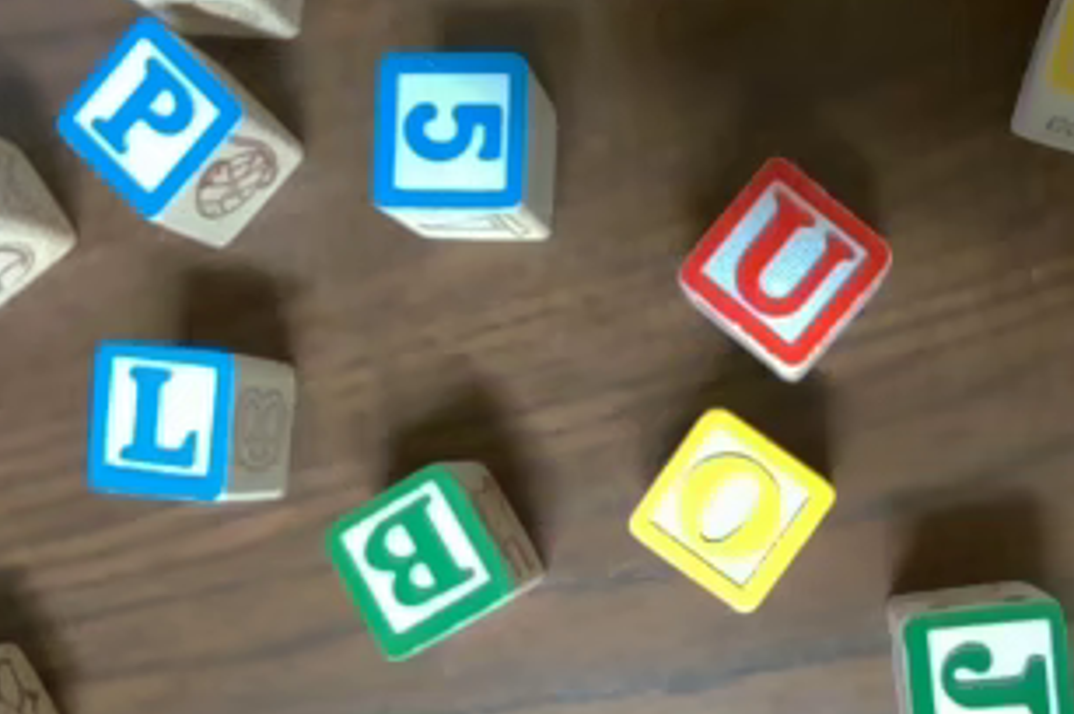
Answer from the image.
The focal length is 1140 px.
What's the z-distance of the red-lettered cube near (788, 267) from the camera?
215 millimeters
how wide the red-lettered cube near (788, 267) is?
31 millimeters
